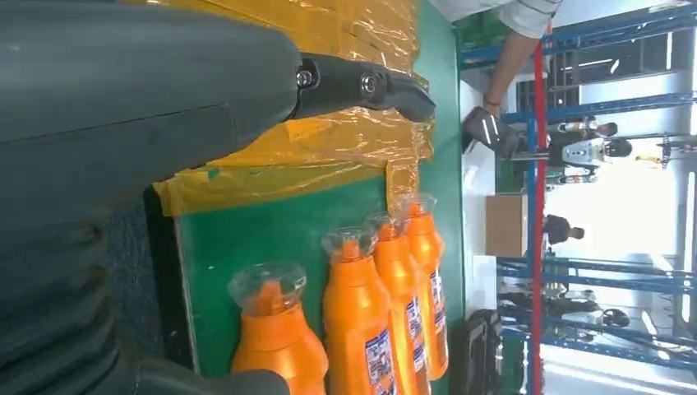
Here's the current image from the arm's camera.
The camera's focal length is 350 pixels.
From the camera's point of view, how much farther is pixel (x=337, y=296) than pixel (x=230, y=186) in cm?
Approximately 8.3 centimeters.

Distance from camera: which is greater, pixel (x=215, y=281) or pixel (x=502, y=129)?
Pixel (x=502, y=129).

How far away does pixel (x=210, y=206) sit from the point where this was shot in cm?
Approximately 27.3 centimeters.

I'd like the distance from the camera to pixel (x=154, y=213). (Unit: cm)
Approximately 25.6 centimeters.

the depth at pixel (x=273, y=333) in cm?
Approximately 27.0 centimeters.

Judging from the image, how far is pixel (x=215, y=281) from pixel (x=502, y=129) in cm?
Approximately 90.4 centimeters.

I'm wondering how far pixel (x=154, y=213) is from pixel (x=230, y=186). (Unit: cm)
Approximately 5.9 centimeters.

